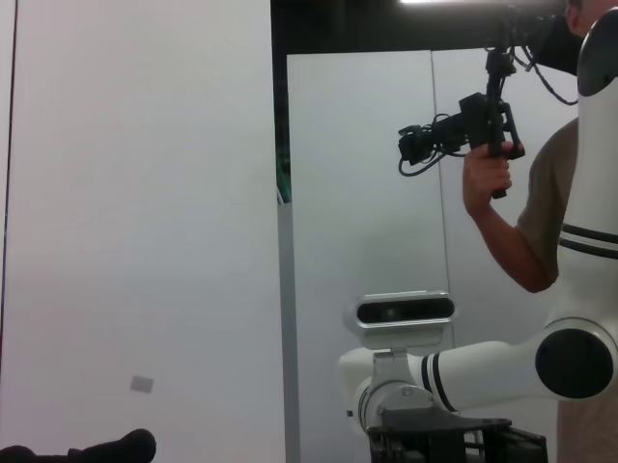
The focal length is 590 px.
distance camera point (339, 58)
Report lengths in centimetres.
151.5 cm

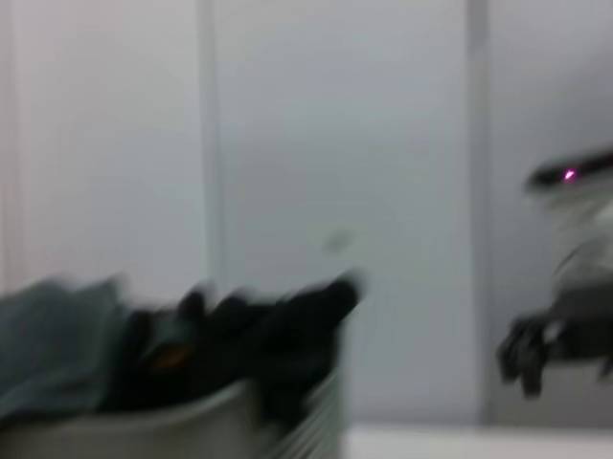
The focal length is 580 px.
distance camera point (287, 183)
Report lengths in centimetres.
79.9 cm

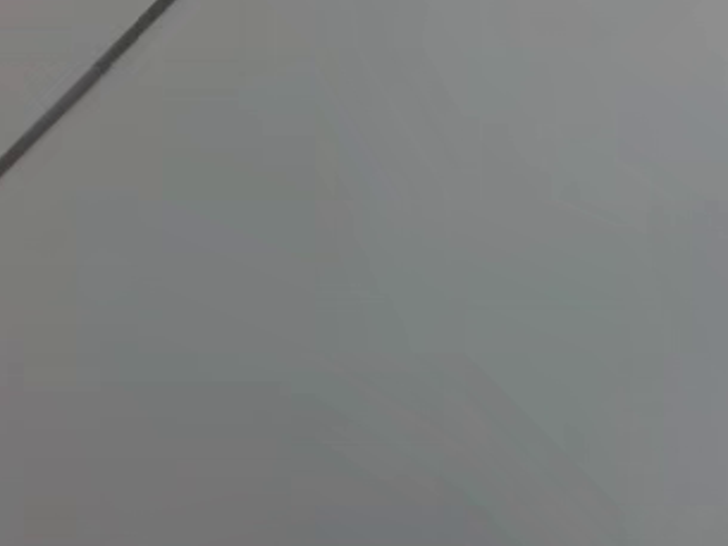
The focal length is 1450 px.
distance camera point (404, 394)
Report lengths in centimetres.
47.9 cm

